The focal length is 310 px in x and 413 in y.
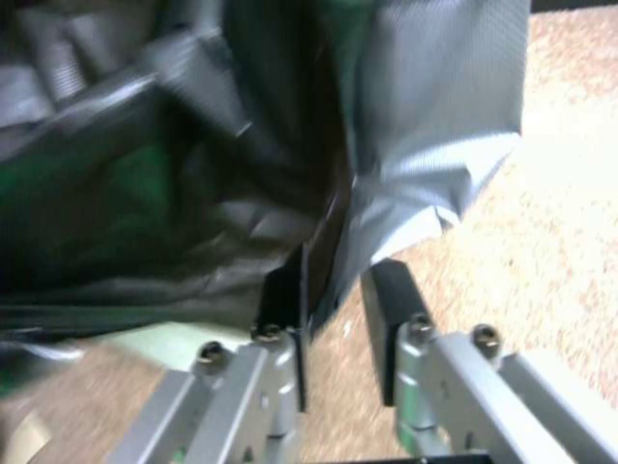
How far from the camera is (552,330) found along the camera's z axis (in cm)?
30.7
